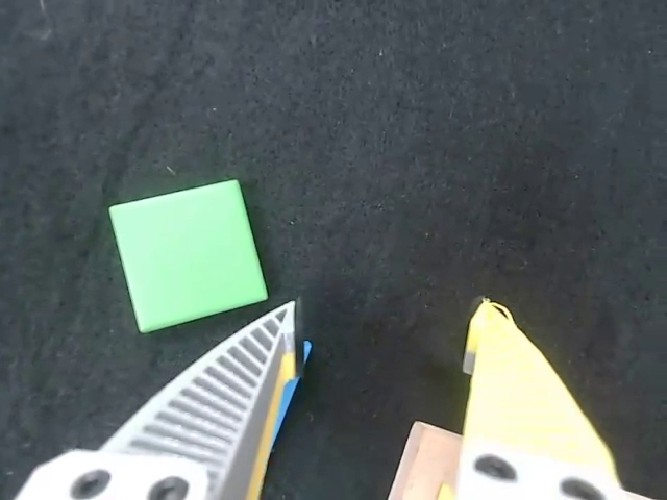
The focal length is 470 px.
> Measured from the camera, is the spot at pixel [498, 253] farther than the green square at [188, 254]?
yes
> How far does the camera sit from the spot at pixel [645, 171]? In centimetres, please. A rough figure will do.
Close to 16 centimetres.
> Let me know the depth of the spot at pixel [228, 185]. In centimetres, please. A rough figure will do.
The spot at pixel [228, 185] sits about 13 centimetres away.
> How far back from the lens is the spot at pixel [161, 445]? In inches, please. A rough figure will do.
It's 3 inches away.
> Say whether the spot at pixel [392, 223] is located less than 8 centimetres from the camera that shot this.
no
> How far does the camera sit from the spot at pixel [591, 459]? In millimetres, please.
The camera is 77 millimetres from the spot at pixel [591, 459].
